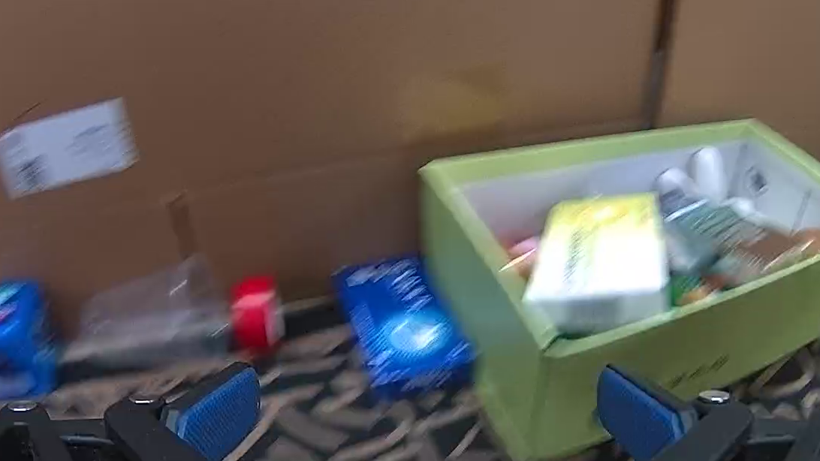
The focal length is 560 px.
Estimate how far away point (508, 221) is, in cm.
35.1
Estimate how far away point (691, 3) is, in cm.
33.0
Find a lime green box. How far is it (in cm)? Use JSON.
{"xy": [537, 375], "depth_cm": 21.6}
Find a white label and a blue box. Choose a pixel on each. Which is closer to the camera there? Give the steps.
White label: pixel (78, 145), depth: about 25.9 cm
Blue box: pixel (411, 341), depth: about 29.6 cm
Depths: 25.9 < 29.6
Closer: white label
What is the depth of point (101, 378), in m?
0.286
